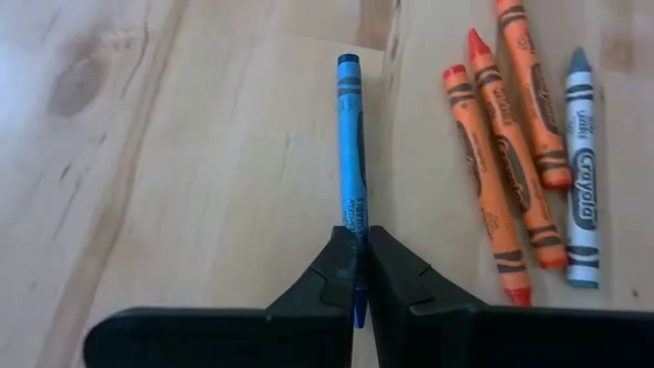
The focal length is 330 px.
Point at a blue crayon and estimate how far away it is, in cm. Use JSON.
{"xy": [351, 102], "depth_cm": 11.1}
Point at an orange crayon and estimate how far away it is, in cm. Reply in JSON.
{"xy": [484, 174], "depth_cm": 11.3}
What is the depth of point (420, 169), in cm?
12.0
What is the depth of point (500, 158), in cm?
12.1
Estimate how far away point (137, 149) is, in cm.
11.7
